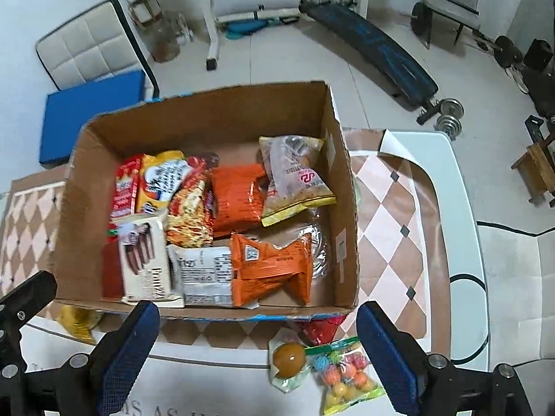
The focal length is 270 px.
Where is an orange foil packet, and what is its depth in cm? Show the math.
Location: (262, 267)
Opposite edges: (233, 269), (312, 267)
Apparent span = √((312 − 233)² + (269 − 267)²) = 79 px
Actual span ≈ 8.6 cm
Depth = focal length × actual span / apparent span = 270 × 8.6 / 79 = 29.4 cm
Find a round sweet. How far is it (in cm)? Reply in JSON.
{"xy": [289, 357], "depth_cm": 27.7}
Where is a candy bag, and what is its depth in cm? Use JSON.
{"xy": [341, 363], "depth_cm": 26.7}
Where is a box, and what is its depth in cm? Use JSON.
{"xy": [225, 121], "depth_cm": 34.1}
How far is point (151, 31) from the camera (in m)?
1.328
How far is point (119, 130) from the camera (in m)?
0.340
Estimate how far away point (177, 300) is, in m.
0.298
